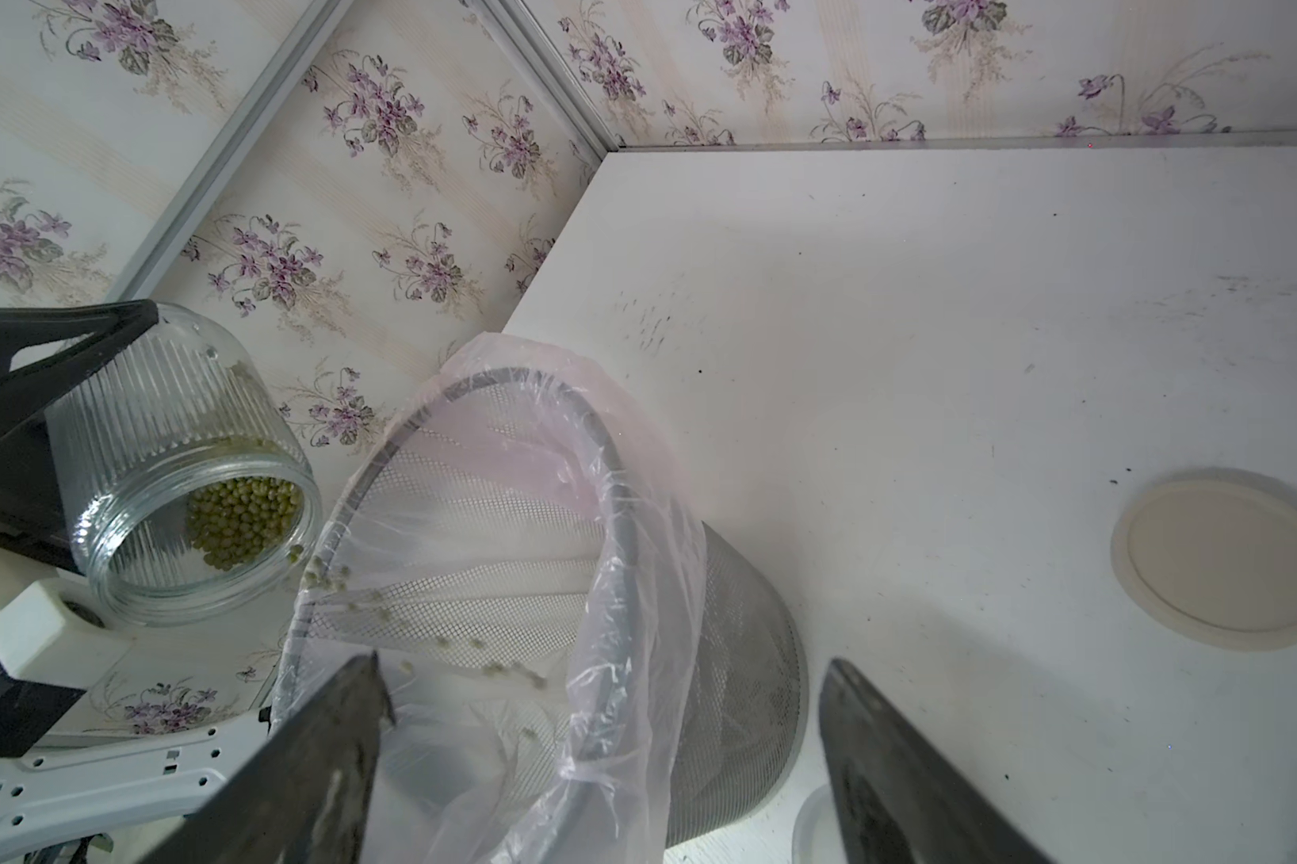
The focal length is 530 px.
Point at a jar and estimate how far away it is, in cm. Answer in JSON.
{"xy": [169, 426], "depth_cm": 21.0}
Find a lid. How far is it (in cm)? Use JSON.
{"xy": [1226, 564], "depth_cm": 28.9}
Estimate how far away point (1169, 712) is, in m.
0.279
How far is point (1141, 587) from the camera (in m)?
0.304
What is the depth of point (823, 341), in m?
0.491
